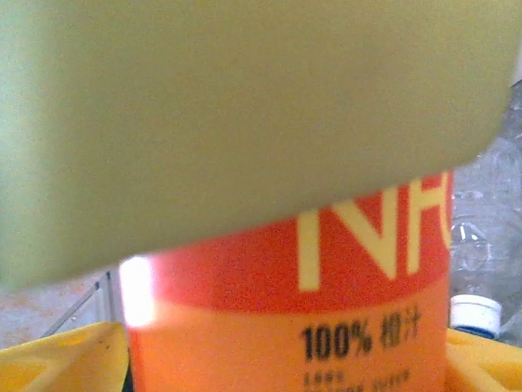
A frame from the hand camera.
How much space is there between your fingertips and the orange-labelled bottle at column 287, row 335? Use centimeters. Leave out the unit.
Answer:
4.2
